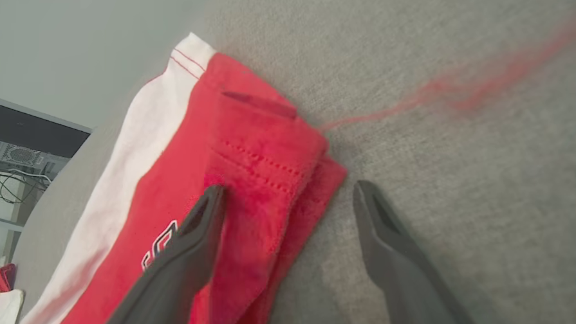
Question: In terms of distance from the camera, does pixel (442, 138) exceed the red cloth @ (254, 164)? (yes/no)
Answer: no

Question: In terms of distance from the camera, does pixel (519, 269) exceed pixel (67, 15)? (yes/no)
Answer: no

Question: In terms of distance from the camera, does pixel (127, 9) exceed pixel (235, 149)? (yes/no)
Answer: yes

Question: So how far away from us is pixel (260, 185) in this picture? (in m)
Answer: 0.104 m

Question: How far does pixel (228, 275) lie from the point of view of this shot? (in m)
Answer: 0.102 m

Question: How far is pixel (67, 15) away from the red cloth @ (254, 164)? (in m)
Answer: 0.610 m

